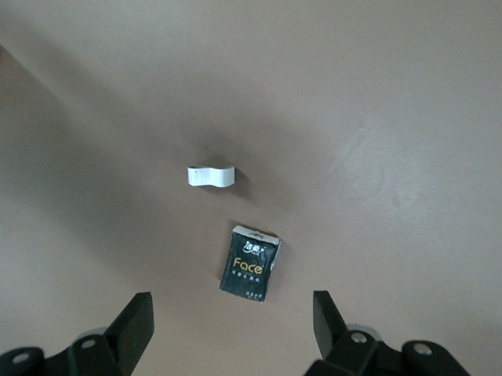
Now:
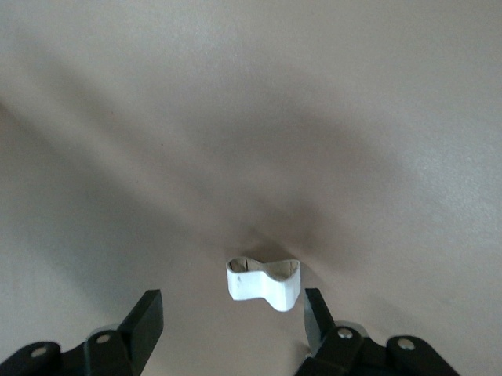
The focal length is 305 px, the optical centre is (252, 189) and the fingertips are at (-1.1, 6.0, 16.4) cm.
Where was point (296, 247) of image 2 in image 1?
[232, 158]
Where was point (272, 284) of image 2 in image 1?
[216, 171]
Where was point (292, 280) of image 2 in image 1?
[228, 170]
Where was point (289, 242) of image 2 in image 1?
[228, 155]
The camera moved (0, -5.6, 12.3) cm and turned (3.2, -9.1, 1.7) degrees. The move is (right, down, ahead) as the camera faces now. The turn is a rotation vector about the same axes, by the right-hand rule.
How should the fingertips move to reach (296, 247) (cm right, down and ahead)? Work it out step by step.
In image 1: (232, 158)
Lens distortion: small
Corrected for the turn = (232, 158) rotated by (-3.2, 9.1, -1.7) degrees = (280, 175)
Parallax in y = 175 − 247 = -72 px
Pixels from centre = 175 − 189 = -14 px
Depth = (focal length × move down − pixels from centre × move ahead) / parallax = (305 × (-5.6) − (-14) × 12.3) / (-72) = (-1708 − (-172.2)) / (-72) = -1535.8 / (-72) = 21.3 cm
Right of the camera = (x − centre x) × depth / focal length = (296 − 252) × 21.3 / 305 = 3.1 cm
Down from the camera = (y − centre y) × depth / focal length = (247 − 189) × 21.3 / 305 = 4.1 cm
From the fingertips = (right, down, depth) − fingertips = (3.1, 4.1, 21.3) − (-1.1, 6.0, 16.4) = (4.2, -1.9, 4.9) cm
Would the fingertips close on that exact spot? no
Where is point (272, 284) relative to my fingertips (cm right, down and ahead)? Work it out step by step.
In image 1: (216, 171)
Lens distortion: small
Corrected for the turn = (216, 171) rotated by (-3.2, 9.1, -1.7) degrees = (264, 188)
Parallax in y = 188 − 284 = -96 px
Pixels from centre = 188 − 189 = -1 px
Depth = (focal length × move down − pixels from centre × move ahead) / parallax = (305 × (-5.6) − (-1) × 12.3) / (-96) = (-1708 − (-12.3)) / (-96) = -1695.7 / (-96) = 17.7 cm
Right of the camera = (x − centre x) × depth / focal length = (272 − 252) × 17.7 / 305 = 1.2 cm
Down from the camera = (y − centre y) × depth / focal length = (284 − 189) × 17.7 / 305 = 5.5 cm
From the fingertips = (right, down, depth) − fingertips = (1.2, 5.5, 17.7) − (-1.1, 6.0, 16.4) = (2.3, -0.5, 1.3) cm
Would the fingertips close on that exact spot? maybe
